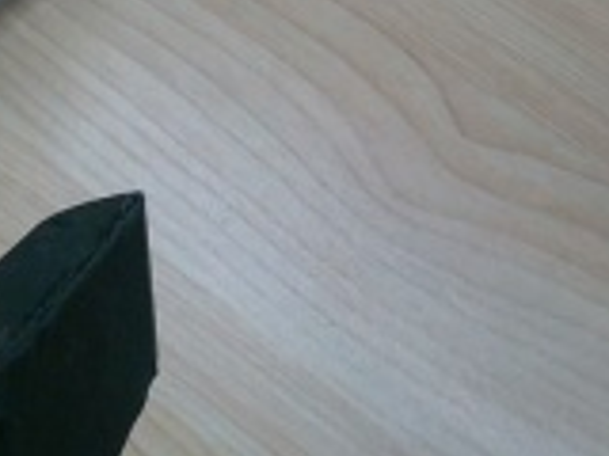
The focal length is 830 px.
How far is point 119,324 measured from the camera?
8.9 centimetres

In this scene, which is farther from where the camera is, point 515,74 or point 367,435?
point 515,74

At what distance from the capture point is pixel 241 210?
0.206 metres

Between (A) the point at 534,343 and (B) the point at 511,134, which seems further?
(B) the point at 511,134

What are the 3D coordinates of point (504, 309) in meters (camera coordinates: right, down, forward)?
(0.047, 0.019, 0.191)

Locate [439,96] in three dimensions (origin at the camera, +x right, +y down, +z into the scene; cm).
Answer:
(3.6, -3.5, 21.6)

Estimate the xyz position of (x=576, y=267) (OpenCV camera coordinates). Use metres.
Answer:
(0.065, 0.010, 0.194)

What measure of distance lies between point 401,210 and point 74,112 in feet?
0.294

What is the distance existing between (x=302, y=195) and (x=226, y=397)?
0.170 ft

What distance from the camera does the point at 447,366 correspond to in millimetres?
187

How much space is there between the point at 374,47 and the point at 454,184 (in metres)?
0.046

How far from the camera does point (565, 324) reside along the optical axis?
189mm

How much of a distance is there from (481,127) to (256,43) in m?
0.065

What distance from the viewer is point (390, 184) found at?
0.677ft

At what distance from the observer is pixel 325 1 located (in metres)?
0.231

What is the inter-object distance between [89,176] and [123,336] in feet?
0.429

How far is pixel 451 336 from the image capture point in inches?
7.47

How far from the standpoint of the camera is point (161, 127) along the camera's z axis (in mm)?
218

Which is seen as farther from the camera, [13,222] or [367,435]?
[13,222]

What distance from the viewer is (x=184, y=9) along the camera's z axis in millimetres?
232

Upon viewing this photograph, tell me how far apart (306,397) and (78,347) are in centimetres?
11.3
